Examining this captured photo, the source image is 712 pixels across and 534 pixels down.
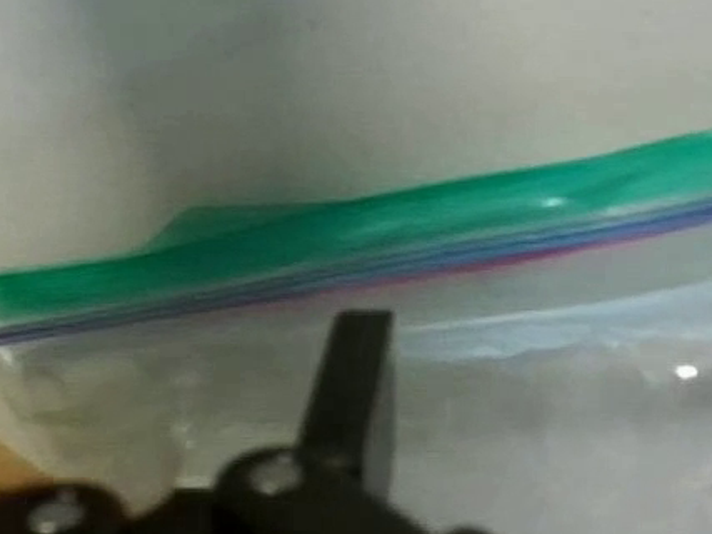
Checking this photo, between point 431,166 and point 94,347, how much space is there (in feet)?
0.31

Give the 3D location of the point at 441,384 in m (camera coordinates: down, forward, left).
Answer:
(0.023, 0.244, -0.017)

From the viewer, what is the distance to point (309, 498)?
114mm

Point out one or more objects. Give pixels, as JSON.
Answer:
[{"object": "clear zip bag", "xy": [449, 217]}]

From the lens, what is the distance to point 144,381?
0.27m

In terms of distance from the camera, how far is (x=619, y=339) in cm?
22.4

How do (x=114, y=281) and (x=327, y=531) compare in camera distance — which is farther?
(x=114, y=281)

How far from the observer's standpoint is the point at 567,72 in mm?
207

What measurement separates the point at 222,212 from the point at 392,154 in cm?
4.1

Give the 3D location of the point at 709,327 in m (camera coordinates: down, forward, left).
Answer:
(0.011, 0.216, -0.064)

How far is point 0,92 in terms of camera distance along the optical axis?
0.26 metres

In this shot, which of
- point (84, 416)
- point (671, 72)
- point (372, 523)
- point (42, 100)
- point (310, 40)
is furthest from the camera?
point (84, 416)

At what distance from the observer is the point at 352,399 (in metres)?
0.13

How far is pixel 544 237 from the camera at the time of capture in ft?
0.72

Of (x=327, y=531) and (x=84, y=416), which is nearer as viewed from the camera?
(x=327, y=531)

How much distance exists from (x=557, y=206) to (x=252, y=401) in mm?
84

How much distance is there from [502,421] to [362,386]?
0.11 meters

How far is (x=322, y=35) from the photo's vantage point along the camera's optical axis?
223mm
